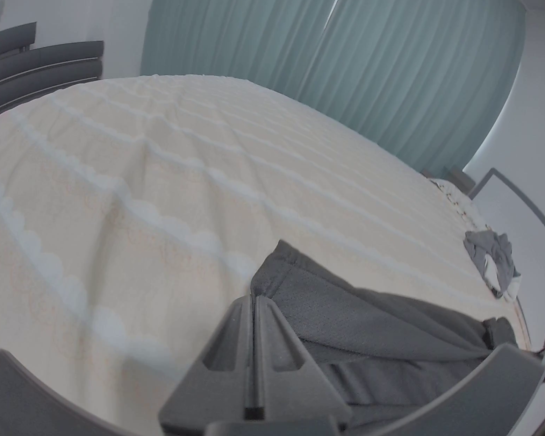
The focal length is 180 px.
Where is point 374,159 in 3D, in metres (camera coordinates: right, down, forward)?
(0.377, -0.208, 0.603)

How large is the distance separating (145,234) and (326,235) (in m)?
0.16

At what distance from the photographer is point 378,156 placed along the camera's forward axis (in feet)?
2.30

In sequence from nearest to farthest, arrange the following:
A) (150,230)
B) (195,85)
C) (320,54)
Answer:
(150,230)
(195,85)
(320,54)

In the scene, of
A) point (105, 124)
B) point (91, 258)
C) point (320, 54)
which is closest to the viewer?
point (91, 258)

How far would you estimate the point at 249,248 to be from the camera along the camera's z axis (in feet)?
0.45

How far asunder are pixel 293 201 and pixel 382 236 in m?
0.14

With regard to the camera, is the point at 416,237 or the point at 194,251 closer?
the point at 194,251

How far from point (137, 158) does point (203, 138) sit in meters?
0.10

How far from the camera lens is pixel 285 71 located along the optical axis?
113.1 centimetres

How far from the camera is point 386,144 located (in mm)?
1300

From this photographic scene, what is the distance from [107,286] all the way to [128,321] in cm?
2.3

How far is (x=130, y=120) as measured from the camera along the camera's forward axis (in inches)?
7.13

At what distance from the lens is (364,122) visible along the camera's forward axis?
1241 millimetres

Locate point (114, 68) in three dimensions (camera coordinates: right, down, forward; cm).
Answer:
(-140.3, -136.3, 93.6)

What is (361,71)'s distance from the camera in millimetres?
1011

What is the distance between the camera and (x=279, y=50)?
3.410 feet

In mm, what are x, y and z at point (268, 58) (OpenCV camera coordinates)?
(0, -1208, 1089)

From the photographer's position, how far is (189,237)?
0.12 metres

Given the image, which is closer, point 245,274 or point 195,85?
point 245,274

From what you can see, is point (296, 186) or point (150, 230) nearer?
point (150, 230)

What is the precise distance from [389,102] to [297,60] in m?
0.76

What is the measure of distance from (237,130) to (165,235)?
0.779 feet
